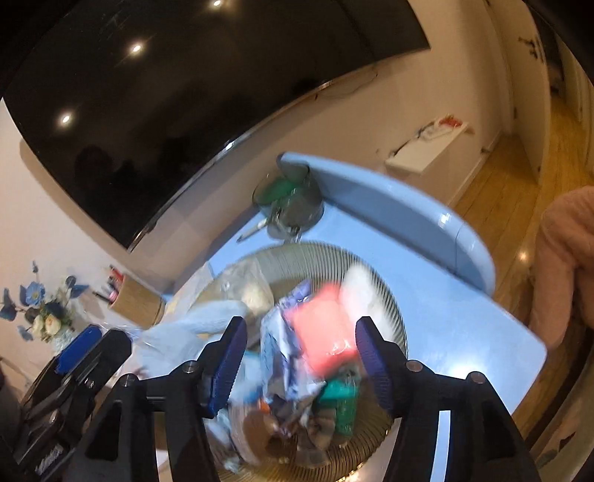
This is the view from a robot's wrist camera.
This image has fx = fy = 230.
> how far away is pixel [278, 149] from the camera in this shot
about 472 millimetres
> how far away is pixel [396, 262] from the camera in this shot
about 265 millimetres
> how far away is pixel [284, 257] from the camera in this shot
about 290 millimetres
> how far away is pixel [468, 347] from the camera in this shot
about 168 millimetres
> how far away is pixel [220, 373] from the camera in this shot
about 77 millimetres
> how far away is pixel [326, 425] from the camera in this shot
about 152 millimetres
